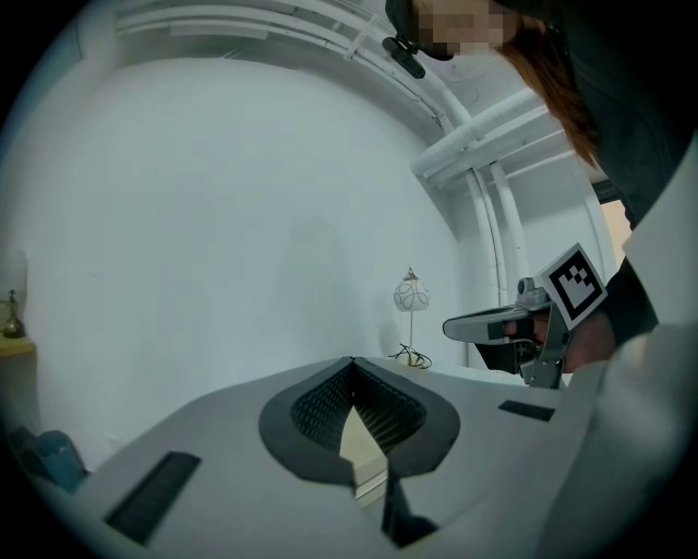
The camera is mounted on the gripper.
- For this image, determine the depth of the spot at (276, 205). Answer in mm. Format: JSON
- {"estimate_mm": 571}
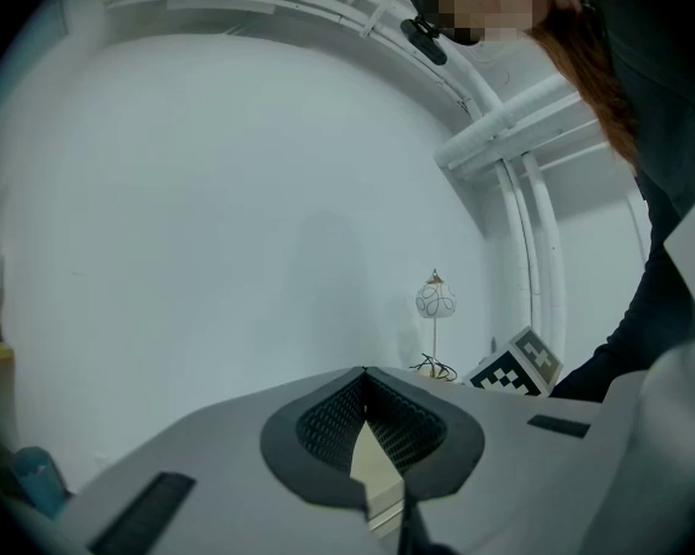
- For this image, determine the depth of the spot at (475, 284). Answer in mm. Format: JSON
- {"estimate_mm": 1017}
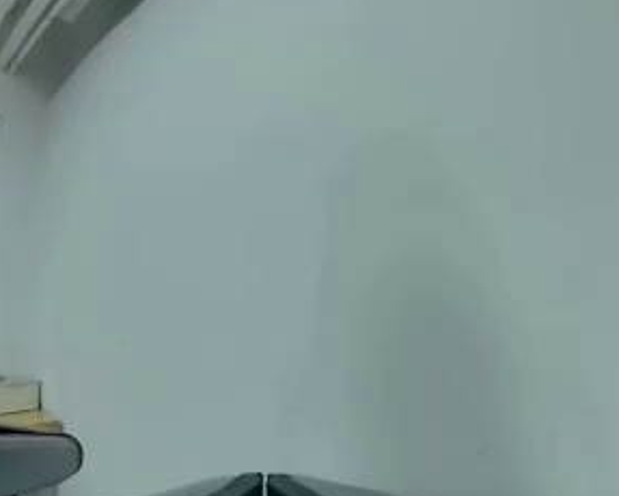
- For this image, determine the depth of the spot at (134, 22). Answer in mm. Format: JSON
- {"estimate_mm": 1256}
